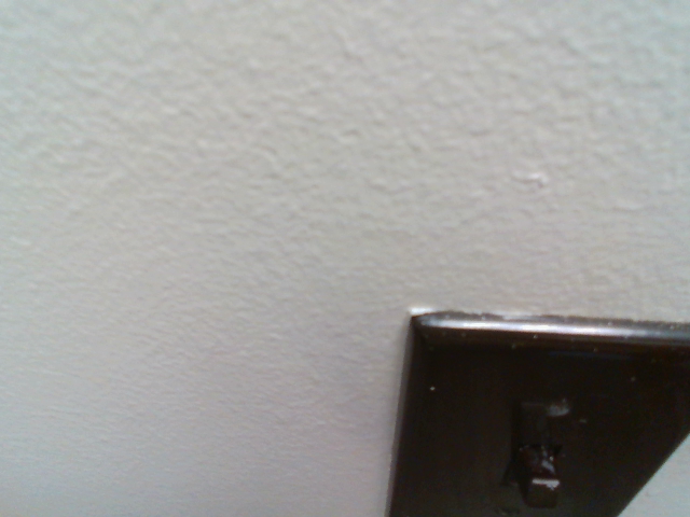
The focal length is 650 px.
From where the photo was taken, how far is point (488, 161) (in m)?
0.10

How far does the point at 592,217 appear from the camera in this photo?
104mm

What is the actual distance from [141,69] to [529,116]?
5.5 centimetres

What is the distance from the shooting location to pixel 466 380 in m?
0.13

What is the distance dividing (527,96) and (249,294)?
0.06m

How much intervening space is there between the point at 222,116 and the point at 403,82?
0.03 metres

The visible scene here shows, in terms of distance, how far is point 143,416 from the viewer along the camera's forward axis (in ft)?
0.53

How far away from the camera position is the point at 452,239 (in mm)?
109

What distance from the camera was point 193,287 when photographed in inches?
4.86

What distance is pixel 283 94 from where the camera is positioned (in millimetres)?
93

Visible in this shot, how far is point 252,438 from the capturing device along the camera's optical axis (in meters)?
0.17

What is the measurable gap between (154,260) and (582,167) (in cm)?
7.4

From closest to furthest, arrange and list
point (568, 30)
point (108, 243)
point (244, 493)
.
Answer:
point (568, 30)
point (108, 243)
point (244, 493)

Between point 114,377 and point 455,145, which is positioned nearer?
point 455,145

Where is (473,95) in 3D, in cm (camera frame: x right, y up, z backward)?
(1.8, 2.2, -9.0)

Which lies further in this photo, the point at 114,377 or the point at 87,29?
the point at 114,377

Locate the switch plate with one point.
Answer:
(474,421)

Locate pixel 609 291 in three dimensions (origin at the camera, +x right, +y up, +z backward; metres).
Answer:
(0.046, -0.007, -0.116)
